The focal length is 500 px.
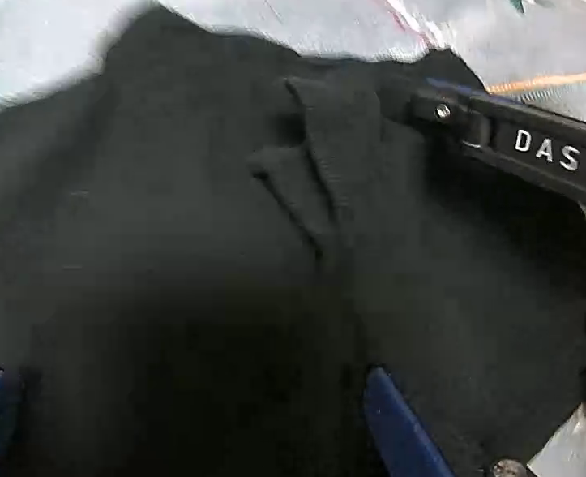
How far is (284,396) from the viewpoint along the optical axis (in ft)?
0.457

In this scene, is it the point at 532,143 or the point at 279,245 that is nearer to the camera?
the point at 532,143

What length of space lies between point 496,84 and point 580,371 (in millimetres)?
170

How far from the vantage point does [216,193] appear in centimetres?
17.0

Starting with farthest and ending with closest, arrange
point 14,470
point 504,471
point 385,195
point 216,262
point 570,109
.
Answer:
point 570,109
point 385,195
point 216,262
point 14,470
point 504,471

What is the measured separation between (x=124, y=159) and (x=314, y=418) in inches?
4.33

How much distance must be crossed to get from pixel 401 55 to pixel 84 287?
0.677ft

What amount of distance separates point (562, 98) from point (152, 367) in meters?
0.289

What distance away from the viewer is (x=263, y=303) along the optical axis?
15.1 centimetres

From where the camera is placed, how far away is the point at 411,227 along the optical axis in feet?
0.581

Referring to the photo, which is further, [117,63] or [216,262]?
[117,63]

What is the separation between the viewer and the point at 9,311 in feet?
0.435

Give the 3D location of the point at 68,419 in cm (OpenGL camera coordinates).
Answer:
(-6.0, -5.1, -12.1)

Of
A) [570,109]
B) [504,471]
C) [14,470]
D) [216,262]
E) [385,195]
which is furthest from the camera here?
[570,109]

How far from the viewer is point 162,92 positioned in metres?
0.188

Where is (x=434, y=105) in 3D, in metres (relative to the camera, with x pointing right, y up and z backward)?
(0.052, 0.046, -0.171)

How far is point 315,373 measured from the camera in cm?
14.5

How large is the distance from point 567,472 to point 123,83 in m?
0.237

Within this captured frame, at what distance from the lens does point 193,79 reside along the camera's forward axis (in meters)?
0.193

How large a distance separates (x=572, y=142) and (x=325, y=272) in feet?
0.284

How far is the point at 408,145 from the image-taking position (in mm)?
190

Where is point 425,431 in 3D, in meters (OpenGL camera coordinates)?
(0.028, -0.037, -0.092)
